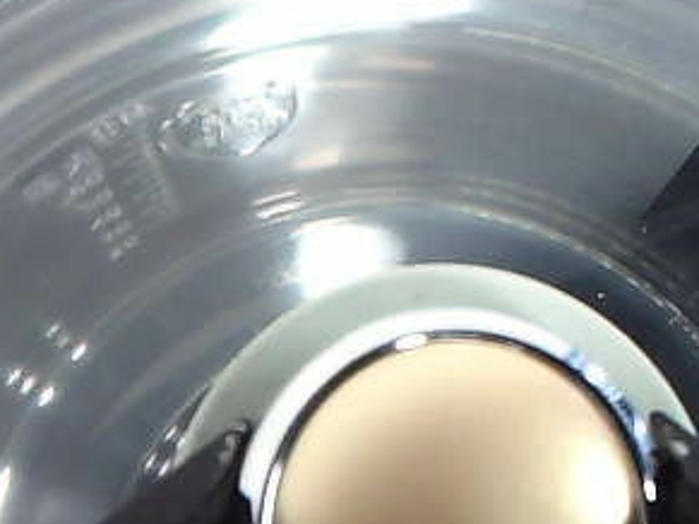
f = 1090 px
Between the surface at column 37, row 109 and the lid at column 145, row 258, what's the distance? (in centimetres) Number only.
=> 3.0
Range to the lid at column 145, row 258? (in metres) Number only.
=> 0.183
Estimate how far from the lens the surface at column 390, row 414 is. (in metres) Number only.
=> 0.113
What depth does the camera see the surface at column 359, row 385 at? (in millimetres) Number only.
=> 114
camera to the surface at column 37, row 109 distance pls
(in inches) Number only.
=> 6.6
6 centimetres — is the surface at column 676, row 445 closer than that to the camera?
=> no
